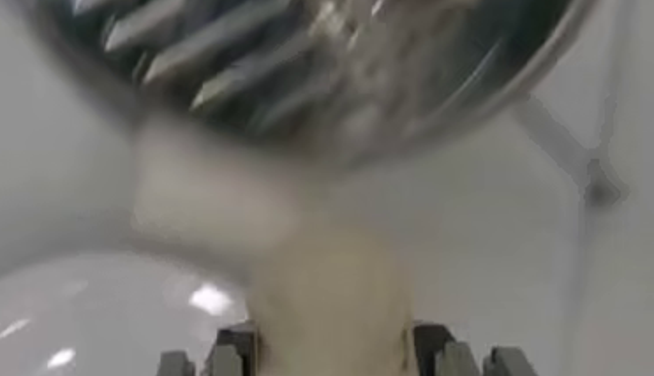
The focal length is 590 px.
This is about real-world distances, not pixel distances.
[INFO] Euclidean distance point x=586, y=246 to point x=557, y=300: 5.2 cm
[INFO] point x=397, y=73 z distance from camera: 31.8 cm
[INFO] extra depth of point x=557, y=300 over point x=87, y=308: 9.3 cm
